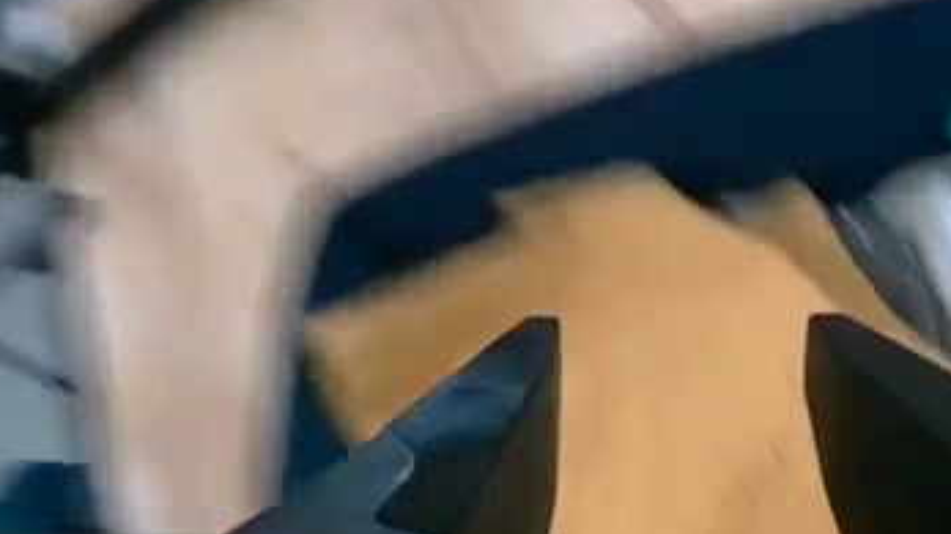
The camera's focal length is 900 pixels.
**Question:** In this image, how far are the gripper's fingertips from the dark blue fabric bin at (815, 105)?
**Answer:** About 23.7 centimetres.

